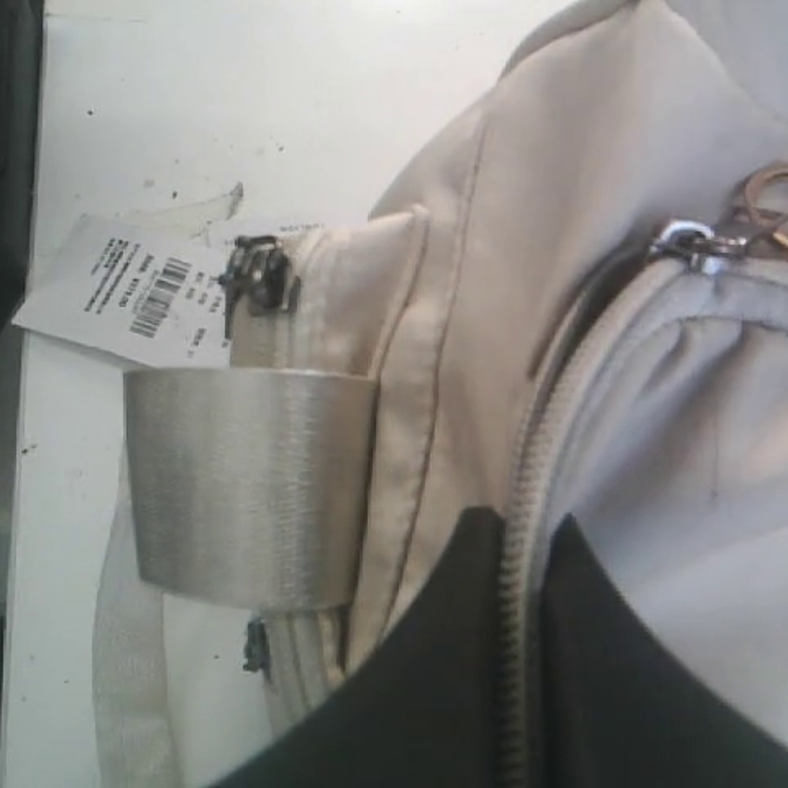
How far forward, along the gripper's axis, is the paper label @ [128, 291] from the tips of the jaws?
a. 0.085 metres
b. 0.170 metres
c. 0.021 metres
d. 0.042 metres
b
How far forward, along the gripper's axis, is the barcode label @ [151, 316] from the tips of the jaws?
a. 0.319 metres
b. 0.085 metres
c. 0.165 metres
c
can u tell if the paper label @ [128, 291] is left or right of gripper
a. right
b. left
b
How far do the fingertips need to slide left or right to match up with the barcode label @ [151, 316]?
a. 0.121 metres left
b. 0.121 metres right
a
